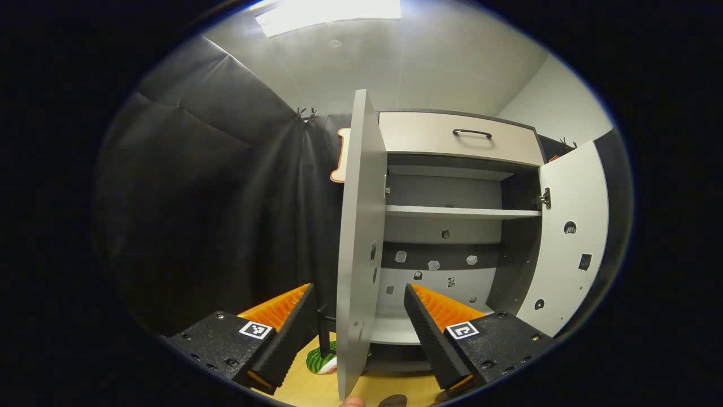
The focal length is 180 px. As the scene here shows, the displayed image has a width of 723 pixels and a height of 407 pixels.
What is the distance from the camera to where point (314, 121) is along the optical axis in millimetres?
963

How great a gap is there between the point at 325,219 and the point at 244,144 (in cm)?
52.0

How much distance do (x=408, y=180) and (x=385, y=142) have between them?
0.28 m

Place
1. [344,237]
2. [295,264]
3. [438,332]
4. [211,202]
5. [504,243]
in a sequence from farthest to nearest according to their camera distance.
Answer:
1. [295,264]
2. [504,243]
3. [211,202]
4. [344,237]
5. [438,332]

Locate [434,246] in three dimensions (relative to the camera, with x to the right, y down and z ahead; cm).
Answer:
(28.1, 17.9, 65.0)

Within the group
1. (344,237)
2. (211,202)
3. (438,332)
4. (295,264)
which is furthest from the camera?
(295,264)

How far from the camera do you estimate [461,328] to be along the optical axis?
0.202 feet

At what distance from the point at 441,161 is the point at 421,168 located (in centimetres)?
11.0

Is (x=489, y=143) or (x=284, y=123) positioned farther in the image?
(x=284, y=123)

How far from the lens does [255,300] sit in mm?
487

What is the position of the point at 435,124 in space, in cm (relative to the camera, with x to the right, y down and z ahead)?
(21.2, -27.0, 44.3)

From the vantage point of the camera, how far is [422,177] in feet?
2.27

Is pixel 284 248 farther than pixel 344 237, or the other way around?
pixel 284 248

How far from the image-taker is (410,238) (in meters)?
0.67

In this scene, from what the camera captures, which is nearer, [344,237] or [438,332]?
[438,332]

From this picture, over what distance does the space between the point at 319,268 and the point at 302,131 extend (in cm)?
85.0

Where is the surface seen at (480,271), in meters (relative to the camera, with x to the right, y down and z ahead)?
(0.496, 0.308, 0.595)

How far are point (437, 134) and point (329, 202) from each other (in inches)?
23.37

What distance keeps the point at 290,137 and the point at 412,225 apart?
0.74 meters

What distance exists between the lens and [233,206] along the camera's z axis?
1.511 feet

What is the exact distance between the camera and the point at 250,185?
53.7 centimetres

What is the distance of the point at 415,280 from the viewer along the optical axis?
0.66m

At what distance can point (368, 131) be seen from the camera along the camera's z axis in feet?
0.76
